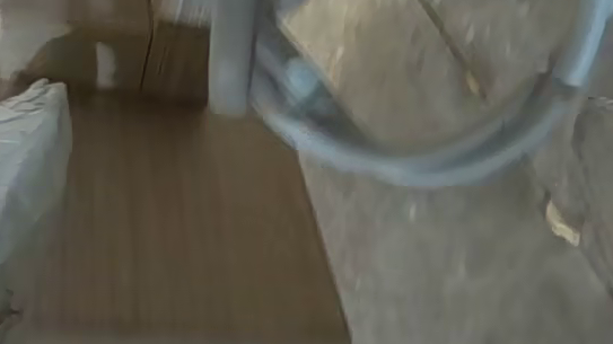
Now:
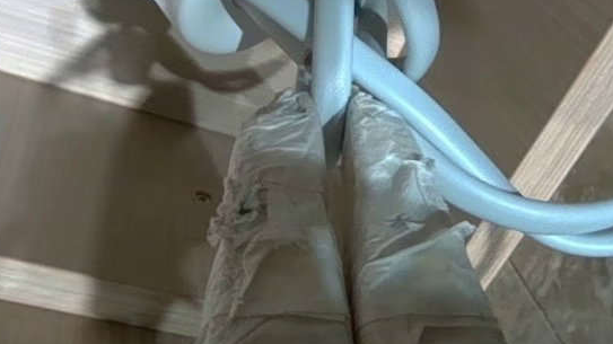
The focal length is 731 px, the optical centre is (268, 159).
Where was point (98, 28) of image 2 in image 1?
out of view
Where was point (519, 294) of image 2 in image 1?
[413, 11]
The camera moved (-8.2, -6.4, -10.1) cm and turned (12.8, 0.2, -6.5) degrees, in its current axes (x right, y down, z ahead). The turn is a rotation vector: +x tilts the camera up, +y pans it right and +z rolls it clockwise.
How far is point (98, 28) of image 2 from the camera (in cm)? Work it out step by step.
Match in image 1: out of view, so can't triangulate
Depth by eye ≈ 34.0 cm
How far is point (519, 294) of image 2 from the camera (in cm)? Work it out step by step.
Match in image 1: (413, 11)
Lens distortion: small
With the camera's turn undone = (413, 11) rotated by (-12.8, -0.2, 6.5) degrees = (414, 193)
Parallax in x = 414 − 519 = -105 px
Pixels from centre = 414 − 268 = 146 px
Depth = (focal length × move right − pixels from centre × move ahead) ÷ parallax = (731 × (-8.2) − 146 × (-10.1)) ÷ (-105) = (-5994.2 − (-1474.6)) ÷ (-105) = -4519.6 ÷ (-105) = 43.0 cm
